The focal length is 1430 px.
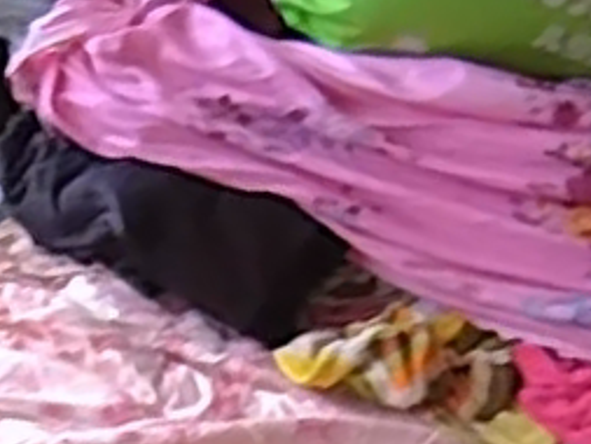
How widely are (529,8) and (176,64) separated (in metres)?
0.41

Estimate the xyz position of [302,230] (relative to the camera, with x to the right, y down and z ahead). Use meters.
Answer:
(0.007, 0.009, 1.636)

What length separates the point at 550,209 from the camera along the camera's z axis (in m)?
1.63

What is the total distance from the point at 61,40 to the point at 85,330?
0.39 metres

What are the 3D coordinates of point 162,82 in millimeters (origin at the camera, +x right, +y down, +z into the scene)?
(-158, -165, 1684)

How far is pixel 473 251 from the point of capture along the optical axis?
5.320 ft

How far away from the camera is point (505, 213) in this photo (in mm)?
1628

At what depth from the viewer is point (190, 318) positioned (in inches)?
64.63

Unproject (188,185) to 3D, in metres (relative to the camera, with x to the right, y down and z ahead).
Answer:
(-0.123, -0.041, 1.619)

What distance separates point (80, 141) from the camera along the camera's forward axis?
5.484 ft

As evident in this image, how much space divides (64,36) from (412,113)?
442 millimetres

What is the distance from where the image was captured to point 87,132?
5.469ft

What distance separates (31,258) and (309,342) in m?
0.38

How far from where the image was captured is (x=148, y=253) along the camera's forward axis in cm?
164.1

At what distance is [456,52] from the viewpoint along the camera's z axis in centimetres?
169.7

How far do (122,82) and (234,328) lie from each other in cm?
31.7

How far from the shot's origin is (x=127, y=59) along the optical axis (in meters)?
1.68

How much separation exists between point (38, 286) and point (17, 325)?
121mm
